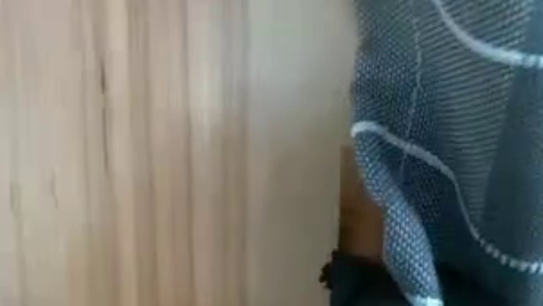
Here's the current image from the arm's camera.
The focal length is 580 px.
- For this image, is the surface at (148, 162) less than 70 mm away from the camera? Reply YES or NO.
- NO
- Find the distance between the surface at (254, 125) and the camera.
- 95 mm
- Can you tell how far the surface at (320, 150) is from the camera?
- 96 mm
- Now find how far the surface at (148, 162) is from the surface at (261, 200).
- 18 mm
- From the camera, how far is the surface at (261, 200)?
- 96 mm
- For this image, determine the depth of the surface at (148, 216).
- 97 mm
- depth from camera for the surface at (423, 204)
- 97 mm
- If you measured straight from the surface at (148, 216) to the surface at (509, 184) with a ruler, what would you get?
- 60 mm
